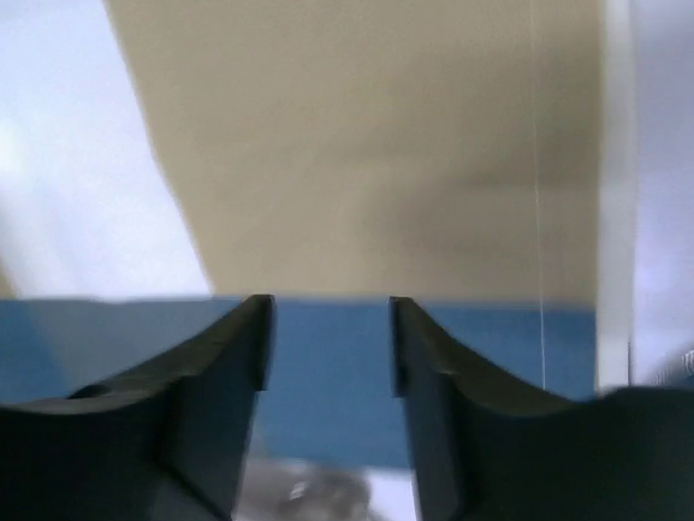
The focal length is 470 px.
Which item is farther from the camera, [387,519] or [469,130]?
[387,519]

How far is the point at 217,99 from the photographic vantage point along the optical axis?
0.19 metres

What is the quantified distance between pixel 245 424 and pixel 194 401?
0.04 m

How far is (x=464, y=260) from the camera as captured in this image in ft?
0.63

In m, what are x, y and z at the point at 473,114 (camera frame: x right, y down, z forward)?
(0.045, -0.052, 0.167)

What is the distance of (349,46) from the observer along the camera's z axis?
6.60 inches

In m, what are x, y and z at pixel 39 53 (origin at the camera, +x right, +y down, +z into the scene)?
(-0.135, -0.091, 0.202)

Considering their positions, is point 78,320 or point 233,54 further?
point 78,320

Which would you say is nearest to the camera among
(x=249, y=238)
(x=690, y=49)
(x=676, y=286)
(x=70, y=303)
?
(x=690, y=49)

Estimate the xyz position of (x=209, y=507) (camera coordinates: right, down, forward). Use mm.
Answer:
(-28, 50, 97)

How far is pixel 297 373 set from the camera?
9.77 inches

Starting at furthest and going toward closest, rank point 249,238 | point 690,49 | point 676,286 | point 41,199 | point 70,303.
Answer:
point 70,303 → point 41,199 → point 249,238 → point 676,286 → point 690,49

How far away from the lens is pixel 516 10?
0.487 feet

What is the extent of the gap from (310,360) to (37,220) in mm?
161

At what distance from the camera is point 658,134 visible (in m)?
0.15

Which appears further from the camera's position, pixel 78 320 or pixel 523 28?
pixel 78 320

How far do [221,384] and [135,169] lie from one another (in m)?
0.15

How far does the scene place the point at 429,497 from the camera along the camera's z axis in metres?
0.10

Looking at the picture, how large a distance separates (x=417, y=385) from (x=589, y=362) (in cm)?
12.2

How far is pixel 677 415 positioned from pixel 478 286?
16.7 cm

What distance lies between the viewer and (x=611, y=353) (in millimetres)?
193

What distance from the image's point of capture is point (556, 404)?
66mm

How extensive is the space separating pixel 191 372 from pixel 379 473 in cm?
21.2
